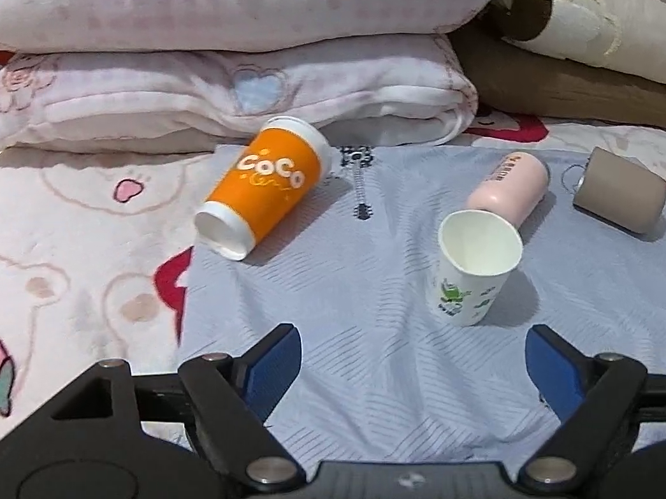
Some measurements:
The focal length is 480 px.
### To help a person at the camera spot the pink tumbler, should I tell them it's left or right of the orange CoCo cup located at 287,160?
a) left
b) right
b

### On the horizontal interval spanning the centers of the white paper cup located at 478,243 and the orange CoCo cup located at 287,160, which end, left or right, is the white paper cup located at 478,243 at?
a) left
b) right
b

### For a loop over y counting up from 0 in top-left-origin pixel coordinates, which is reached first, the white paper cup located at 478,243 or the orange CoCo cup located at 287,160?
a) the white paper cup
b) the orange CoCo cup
b

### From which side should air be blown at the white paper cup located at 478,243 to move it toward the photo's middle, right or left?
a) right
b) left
a

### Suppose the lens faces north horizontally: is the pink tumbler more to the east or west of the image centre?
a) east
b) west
a

